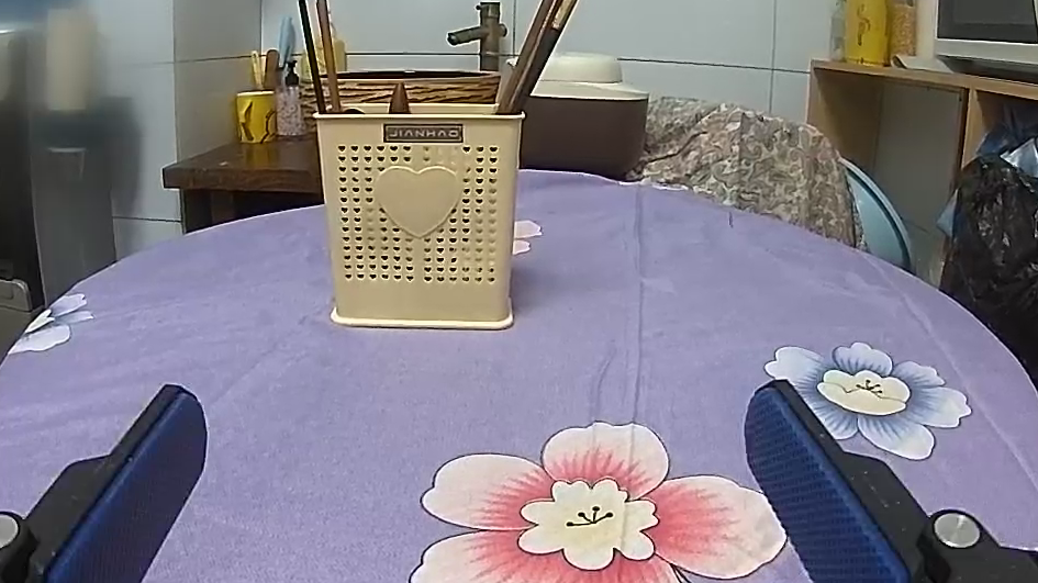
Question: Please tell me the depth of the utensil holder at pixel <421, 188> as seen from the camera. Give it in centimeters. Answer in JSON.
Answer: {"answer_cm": 46.0}

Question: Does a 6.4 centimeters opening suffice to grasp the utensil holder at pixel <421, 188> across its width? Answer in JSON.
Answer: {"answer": false}

